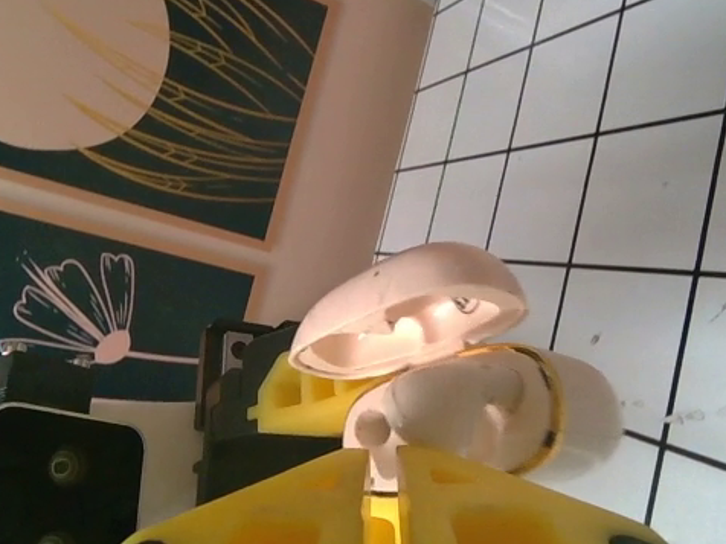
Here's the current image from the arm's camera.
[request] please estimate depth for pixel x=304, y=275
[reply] approx. 29.6 inches
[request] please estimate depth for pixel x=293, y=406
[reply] approx. 5.8 inches
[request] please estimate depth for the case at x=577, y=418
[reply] approx. 4.1 inches
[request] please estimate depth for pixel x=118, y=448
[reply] approx. 5.8 inches
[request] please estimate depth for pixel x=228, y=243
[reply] approx. 28.1 inches
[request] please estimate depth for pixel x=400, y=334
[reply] approx. 4.7 inches
